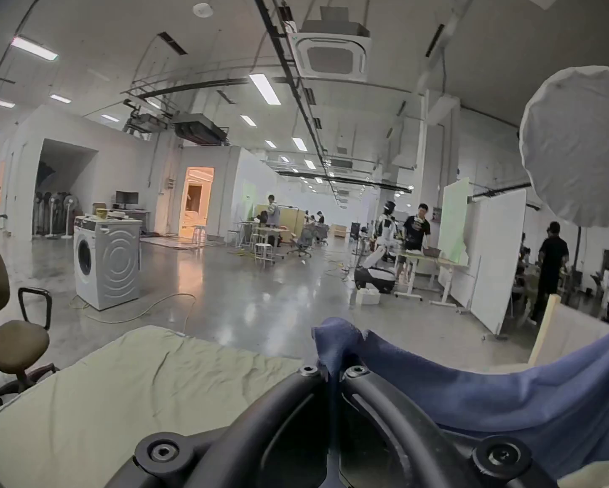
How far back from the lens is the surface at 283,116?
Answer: 718.4 cm
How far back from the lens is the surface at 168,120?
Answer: 604.0 cm
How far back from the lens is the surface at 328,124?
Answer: 809.3 cm
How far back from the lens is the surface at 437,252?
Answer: 363.8 cm
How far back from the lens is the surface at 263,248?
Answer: 550.9 cm
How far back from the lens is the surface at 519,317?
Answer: 267.1 cm
